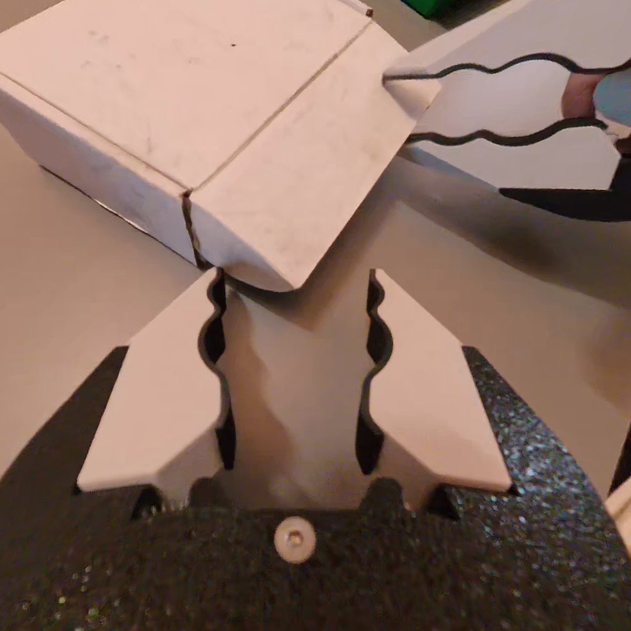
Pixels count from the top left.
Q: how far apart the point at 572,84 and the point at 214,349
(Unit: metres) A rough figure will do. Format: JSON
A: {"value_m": 0.21}
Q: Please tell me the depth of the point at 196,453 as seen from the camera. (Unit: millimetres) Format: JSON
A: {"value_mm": 66}
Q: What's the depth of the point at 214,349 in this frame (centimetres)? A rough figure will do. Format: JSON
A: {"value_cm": 10}
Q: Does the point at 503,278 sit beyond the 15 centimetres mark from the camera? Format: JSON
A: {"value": true}
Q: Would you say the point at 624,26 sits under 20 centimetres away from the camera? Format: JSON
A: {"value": true}
